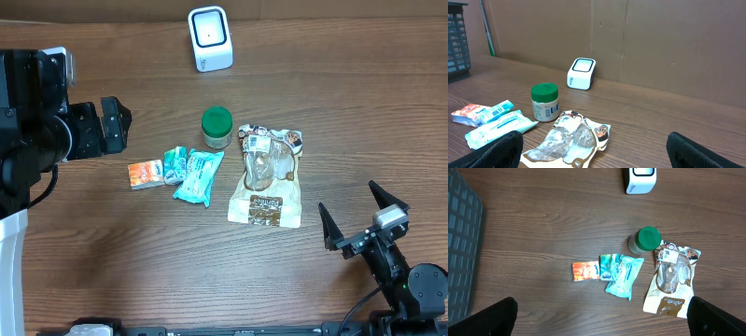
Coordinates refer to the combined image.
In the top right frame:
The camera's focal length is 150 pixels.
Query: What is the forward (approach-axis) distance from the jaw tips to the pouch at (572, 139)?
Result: 16.2 cm or so.
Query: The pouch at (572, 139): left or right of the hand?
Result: Hmm, left.
